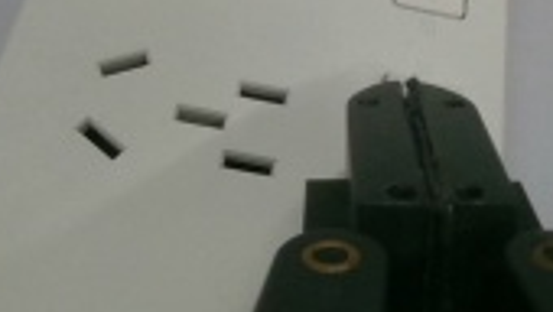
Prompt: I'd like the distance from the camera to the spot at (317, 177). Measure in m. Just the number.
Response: 0.106

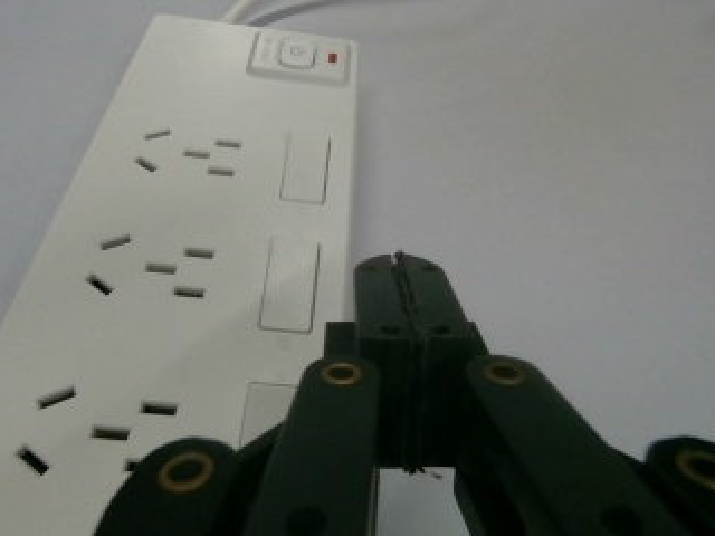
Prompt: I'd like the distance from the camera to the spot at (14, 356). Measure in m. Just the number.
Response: 0.112

